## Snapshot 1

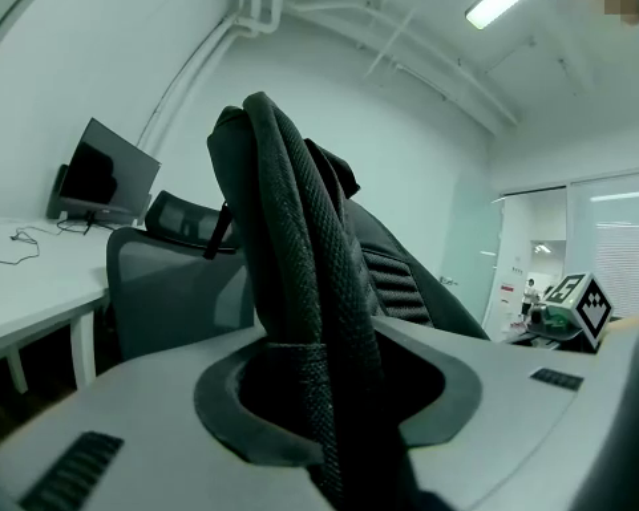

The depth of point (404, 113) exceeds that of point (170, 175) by 2 feet.
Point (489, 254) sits 8 feet from the camera.
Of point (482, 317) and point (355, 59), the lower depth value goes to point (355, 59).
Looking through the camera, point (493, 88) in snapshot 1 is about 5 feet away.
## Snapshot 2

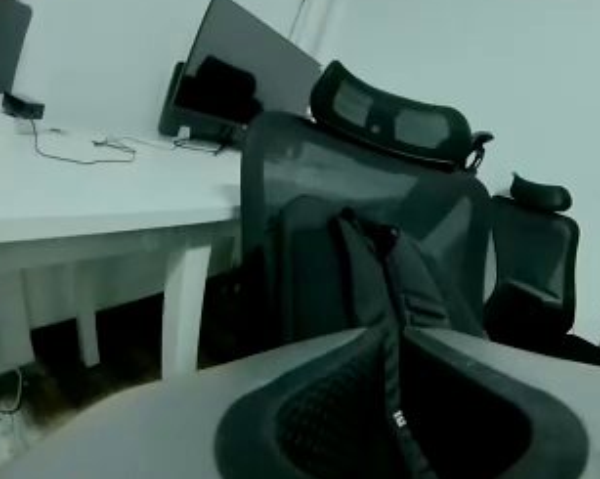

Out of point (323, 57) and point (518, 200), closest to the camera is point (518, 200).
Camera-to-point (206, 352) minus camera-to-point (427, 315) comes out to 3 feet.
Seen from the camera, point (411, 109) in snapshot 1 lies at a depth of 7 feet.
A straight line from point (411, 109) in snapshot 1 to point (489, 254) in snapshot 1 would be 8 feet long.
